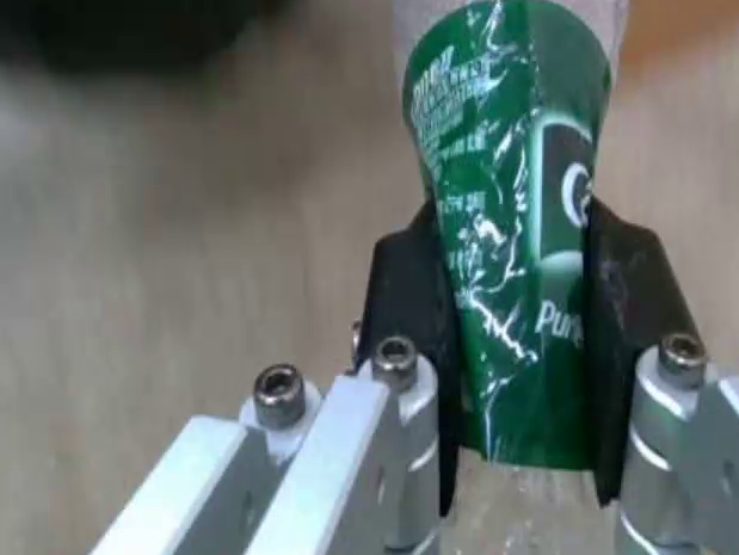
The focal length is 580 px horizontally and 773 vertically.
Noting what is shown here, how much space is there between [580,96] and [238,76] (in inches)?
16.65

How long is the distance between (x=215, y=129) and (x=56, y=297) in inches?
5.49

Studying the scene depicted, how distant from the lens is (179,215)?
16.90 inches

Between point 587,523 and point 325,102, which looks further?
point 325,102

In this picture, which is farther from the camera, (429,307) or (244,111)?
(244,111)

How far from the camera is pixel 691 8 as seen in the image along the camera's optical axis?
505 mm

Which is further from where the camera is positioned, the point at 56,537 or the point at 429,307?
the point at 56,537

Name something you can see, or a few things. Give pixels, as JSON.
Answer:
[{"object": "green label", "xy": [507, 197]}]

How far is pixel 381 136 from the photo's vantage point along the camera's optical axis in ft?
1.49

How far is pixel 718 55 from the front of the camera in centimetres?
48.0

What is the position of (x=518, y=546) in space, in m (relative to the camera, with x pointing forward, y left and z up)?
(0.314, -0.082, -0.110)

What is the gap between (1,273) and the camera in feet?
1.36

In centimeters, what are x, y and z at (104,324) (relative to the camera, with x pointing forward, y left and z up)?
(39.3, 16.4, -2.1)

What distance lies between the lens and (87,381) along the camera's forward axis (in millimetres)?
376

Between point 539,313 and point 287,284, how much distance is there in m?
0.31

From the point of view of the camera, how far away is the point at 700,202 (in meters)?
0.41

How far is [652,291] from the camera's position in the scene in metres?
0.09

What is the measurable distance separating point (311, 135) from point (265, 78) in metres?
0.07
